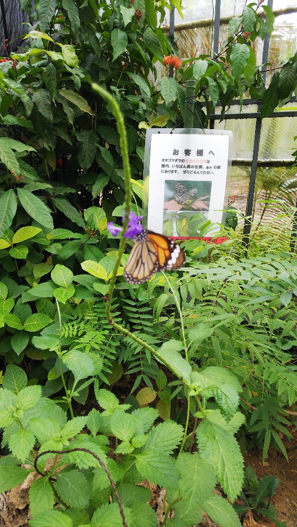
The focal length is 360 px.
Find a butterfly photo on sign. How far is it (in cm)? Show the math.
Position in the image: (187, 195)
Endpoints: (164, 195), (210, 195)
Span in pixels = 210 - 164 = 46 px
True span ≈ 10.8 cm
Depth = focal length × true span / span in pixels = 360 × 10.8 / 46 = 84.5 cm
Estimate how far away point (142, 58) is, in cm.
114.6
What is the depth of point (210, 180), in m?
0.845
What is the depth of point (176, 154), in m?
0.849
